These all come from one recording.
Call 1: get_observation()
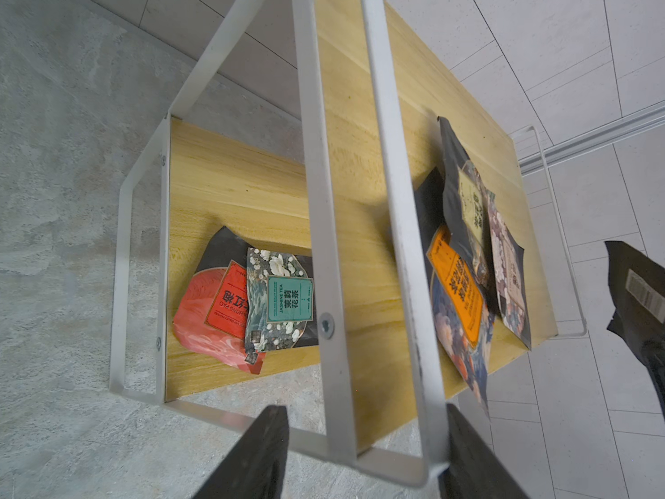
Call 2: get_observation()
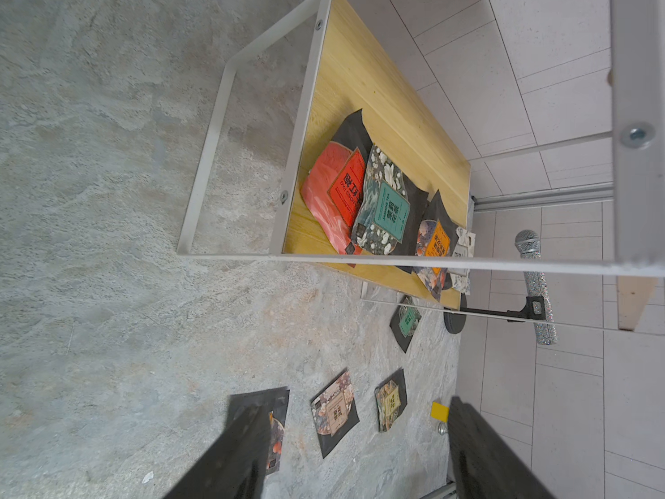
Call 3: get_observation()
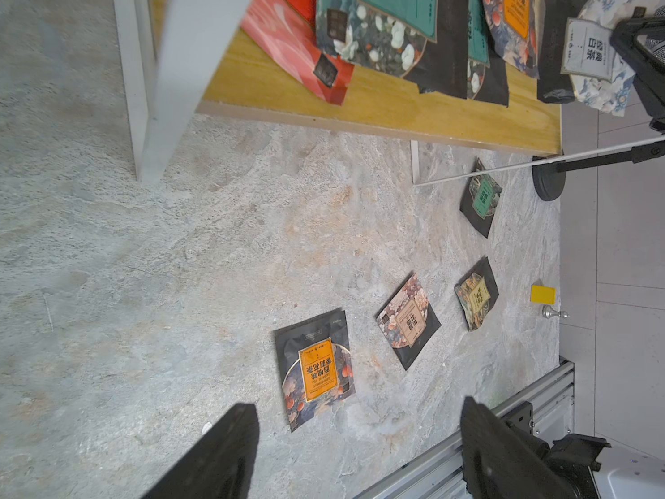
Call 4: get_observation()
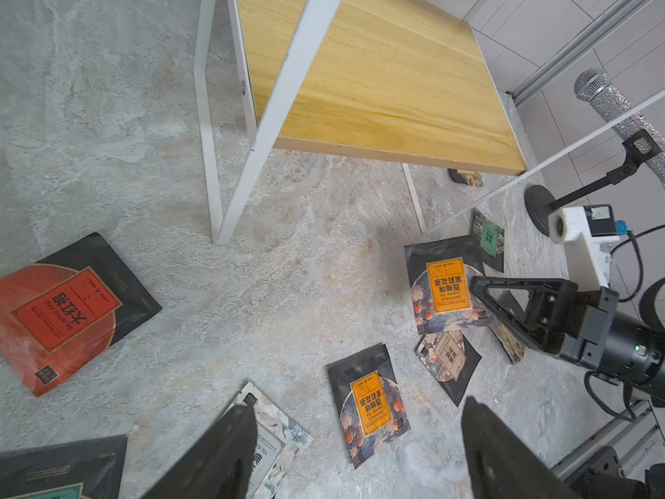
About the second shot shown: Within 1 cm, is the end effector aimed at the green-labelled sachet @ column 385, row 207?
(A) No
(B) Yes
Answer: (A)
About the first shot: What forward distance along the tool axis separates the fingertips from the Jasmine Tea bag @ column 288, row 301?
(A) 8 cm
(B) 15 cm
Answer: (B)
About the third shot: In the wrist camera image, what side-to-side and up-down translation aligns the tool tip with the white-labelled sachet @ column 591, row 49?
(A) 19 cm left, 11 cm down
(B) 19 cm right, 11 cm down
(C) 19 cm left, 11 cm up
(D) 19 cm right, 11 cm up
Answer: (D)
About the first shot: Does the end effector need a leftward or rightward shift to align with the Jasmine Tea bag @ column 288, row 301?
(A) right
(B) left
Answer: (B)
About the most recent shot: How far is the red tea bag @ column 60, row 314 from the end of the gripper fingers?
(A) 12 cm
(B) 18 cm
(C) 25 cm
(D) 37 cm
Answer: (C)
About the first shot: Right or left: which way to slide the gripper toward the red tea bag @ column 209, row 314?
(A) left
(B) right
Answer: (A)
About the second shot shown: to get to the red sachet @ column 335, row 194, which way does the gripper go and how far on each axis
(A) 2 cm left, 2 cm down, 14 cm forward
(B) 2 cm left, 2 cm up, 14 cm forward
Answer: (B)
